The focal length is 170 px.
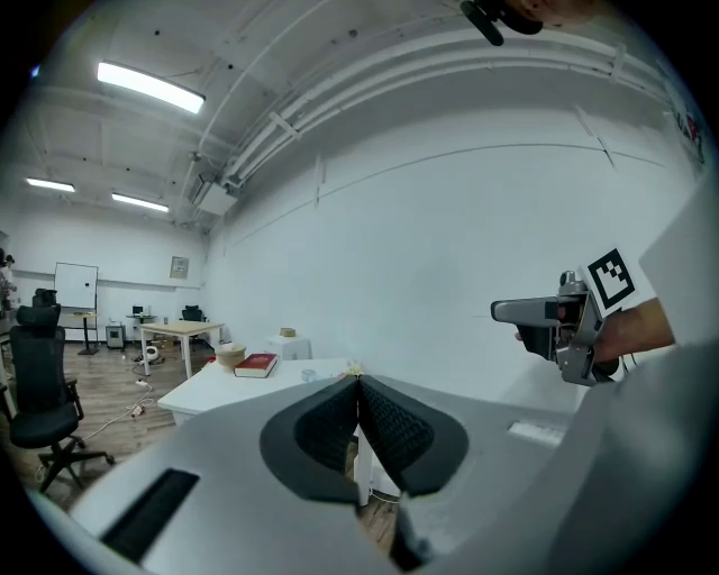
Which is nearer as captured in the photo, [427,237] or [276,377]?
[276,377]

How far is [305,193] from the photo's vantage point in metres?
1.65

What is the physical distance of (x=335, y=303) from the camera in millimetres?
1320

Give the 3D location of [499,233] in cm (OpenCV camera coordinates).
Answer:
(79.4, -31.2, 79.1)

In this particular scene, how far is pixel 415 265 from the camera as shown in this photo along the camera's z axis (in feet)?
3.40

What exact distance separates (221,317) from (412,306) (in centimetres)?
337.7

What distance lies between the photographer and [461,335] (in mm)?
872

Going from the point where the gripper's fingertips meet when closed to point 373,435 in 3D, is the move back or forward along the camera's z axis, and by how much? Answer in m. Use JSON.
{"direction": "back", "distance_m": 0.026}

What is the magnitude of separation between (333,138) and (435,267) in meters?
1.82

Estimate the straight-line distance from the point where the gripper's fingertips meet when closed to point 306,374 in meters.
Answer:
0.80

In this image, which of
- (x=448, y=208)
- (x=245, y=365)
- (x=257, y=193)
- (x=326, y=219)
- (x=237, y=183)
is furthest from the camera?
(x=257, y=193)

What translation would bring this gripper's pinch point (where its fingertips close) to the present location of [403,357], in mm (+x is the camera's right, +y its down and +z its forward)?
(267, 399, 914)

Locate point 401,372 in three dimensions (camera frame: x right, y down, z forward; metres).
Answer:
(0.265, 0.555, 1.022)

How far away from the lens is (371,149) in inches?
49.86

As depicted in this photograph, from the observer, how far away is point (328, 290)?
1366 millimetres

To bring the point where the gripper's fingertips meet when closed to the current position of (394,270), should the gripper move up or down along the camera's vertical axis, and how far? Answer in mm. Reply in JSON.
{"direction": "up", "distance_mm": 167}

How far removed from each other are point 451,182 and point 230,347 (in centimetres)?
172.2

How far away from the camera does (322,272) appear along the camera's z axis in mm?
1411

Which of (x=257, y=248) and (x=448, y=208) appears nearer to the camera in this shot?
(x=448, y=208)

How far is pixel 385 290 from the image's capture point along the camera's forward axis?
112.3 centimetres

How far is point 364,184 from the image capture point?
1.27 m

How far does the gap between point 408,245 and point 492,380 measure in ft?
3.19

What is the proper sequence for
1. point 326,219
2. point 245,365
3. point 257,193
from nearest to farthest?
point 245,365 < point 326,219 < point 257,193

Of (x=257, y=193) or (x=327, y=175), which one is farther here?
(x=257, y=193)

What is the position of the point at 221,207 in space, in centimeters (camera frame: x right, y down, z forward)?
(-254.6, -147.2, 242.6)

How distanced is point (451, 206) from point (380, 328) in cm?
92.2

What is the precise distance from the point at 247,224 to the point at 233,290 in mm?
1104
